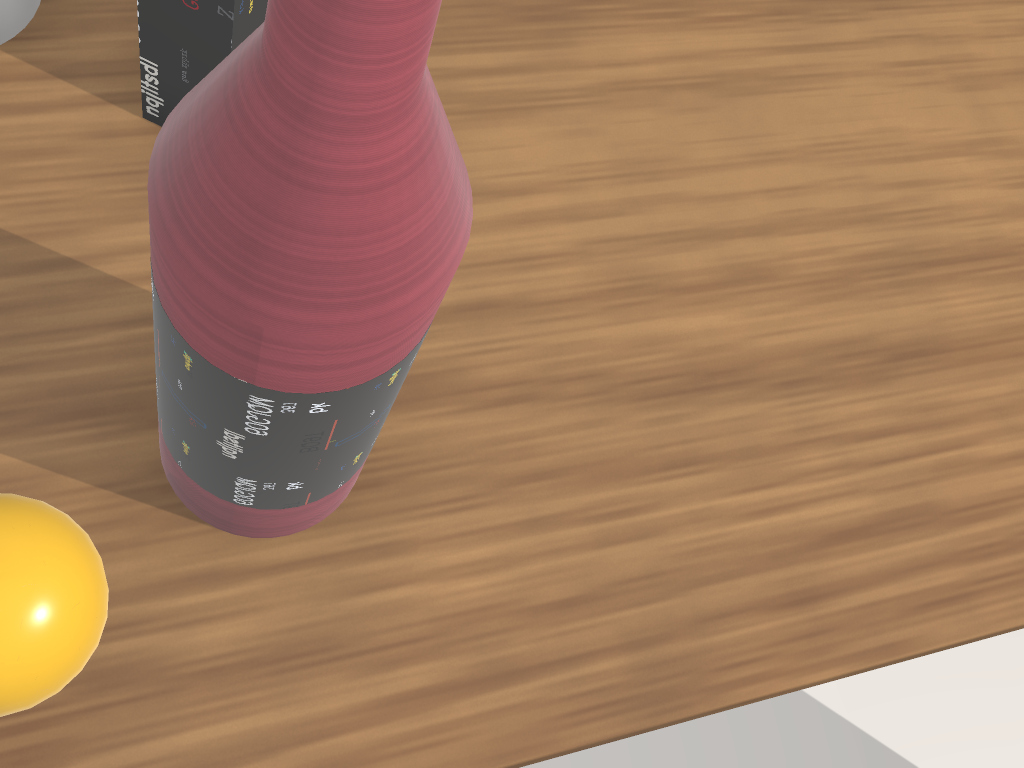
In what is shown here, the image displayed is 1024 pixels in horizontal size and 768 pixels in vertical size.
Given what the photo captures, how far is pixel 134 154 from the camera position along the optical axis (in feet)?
1.55

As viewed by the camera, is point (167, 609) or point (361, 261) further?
point (167, 609)

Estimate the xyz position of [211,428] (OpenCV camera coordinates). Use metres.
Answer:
(-0.086, 0.013, 0.332)

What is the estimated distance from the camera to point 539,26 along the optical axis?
54.9 centimetres

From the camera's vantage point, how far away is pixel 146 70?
1.467 ft

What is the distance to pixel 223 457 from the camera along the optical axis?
35.0cm

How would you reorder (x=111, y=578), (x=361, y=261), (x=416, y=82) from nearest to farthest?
(x=416, y=82) < (x=361, y=261) < (x=111, y=578)

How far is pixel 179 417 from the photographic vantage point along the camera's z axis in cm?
34.7

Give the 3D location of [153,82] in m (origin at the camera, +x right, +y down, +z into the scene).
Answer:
(-0.139, -0.117, 0.452)

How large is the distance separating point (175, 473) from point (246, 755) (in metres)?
0.10

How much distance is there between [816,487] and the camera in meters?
0.50

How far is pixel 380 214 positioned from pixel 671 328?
0.28 meters

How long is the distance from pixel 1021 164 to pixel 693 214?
193mm

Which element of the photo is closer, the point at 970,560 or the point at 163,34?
the point at 163,34

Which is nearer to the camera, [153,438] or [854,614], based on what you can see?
[153,438]

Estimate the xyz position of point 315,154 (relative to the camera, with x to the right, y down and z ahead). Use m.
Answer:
(-0.038, -0.045, 0.228)

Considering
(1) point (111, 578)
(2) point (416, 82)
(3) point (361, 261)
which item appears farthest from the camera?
(1) point (111, 578)

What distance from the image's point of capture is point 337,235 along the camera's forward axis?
24.2 cm

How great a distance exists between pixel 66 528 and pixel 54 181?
161 millimetres

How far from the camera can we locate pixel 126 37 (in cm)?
49.0

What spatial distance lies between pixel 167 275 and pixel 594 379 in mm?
246

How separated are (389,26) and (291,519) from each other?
24.3 centimetres

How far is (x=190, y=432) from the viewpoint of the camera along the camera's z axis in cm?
34.8
